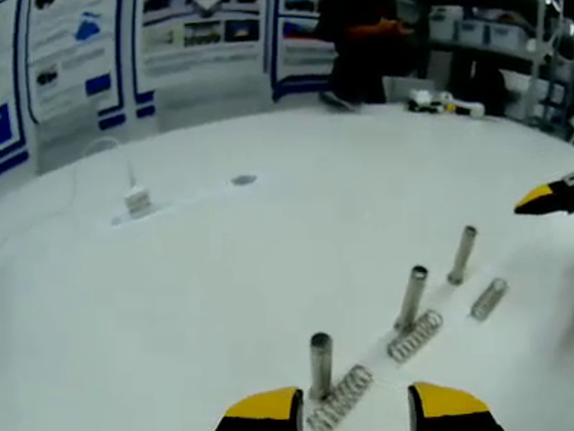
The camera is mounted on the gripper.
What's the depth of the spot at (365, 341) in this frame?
20.1 cm or so.
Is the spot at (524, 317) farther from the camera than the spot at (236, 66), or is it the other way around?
The more distant is the spot at (236, 66).
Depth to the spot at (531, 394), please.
I'd estimate 13.2 cm.
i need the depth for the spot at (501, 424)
Close to 12.1 cm.
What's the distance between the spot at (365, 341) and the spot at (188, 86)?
About 98.5 cm apart.
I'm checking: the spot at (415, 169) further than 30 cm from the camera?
yes
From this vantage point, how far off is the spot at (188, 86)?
The depth is 93.1 cm.
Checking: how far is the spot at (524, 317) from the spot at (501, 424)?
About 11.5 cm apart.
